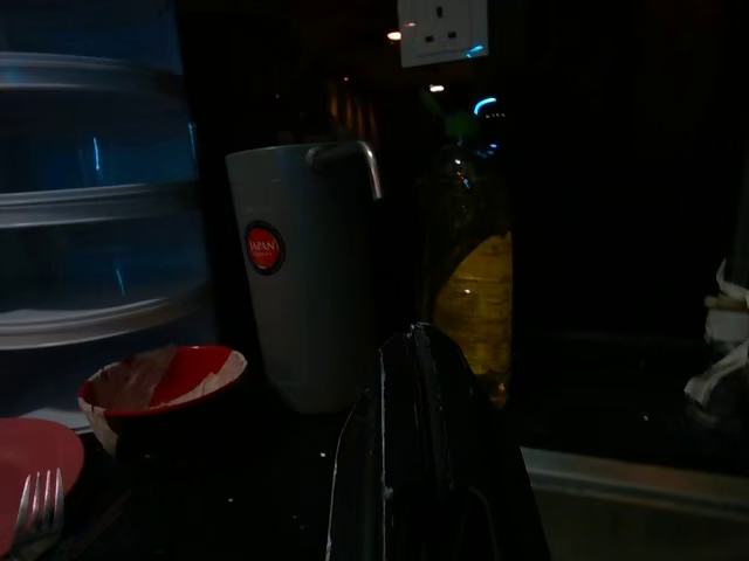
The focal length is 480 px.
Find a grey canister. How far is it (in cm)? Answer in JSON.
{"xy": [307, 282], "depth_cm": 41.7}
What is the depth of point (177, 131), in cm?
51.8
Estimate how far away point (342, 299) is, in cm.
42.8
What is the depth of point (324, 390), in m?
0.440
